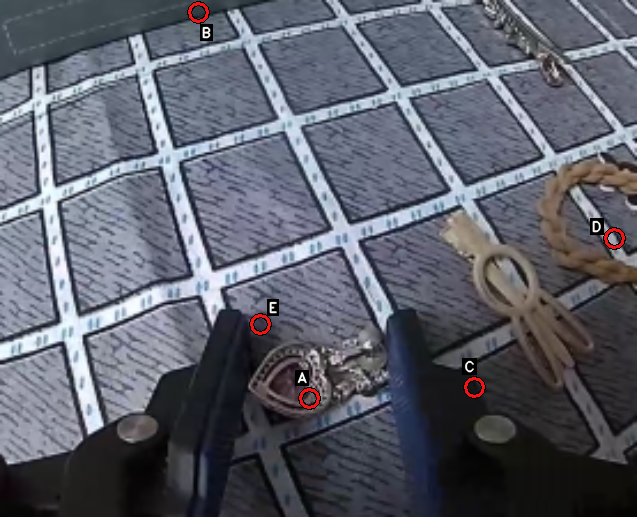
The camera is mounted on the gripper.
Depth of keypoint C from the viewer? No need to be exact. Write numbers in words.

four inches

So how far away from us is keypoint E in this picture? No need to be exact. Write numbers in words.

five inches

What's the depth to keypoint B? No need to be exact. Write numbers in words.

seven inches

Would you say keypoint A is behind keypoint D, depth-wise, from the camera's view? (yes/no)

no

